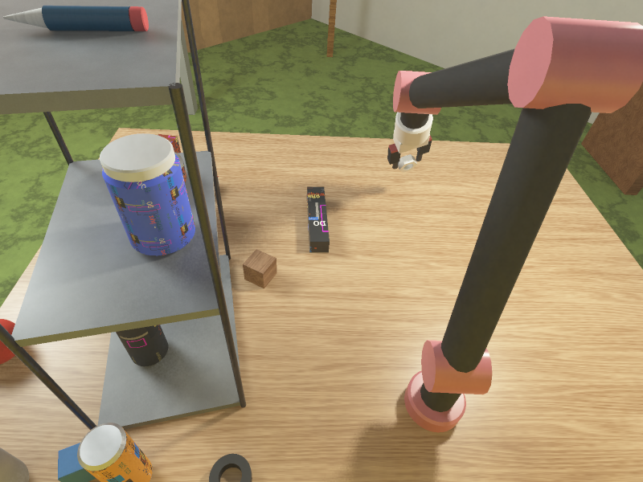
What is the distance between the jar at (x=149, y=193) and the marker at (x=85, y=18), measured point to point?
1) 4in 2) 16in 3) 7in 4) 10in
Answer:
3) 7in
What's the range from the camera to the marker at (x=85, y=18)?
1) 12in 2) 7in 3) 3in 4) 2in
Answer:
1) 12in
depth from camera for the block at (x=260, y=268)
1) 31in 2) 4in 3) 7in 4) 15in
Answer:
1) 31in
